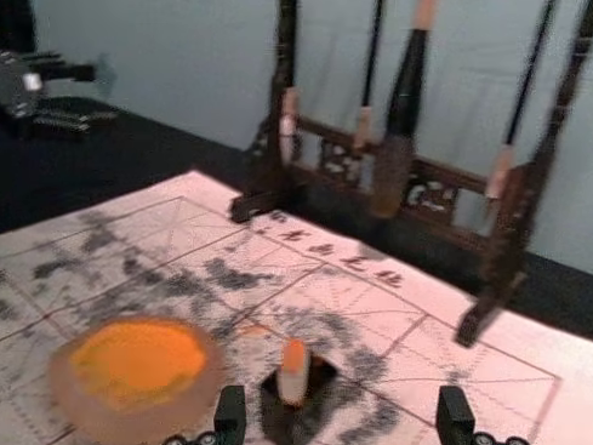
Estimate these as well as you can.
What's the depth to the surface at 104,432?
244 mm

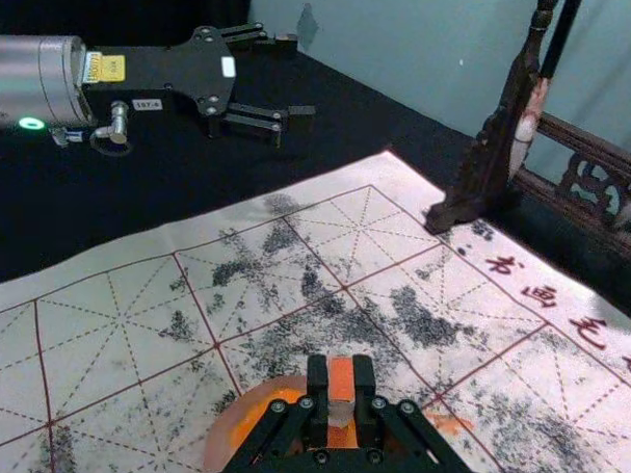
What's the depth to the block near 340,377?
156 mm

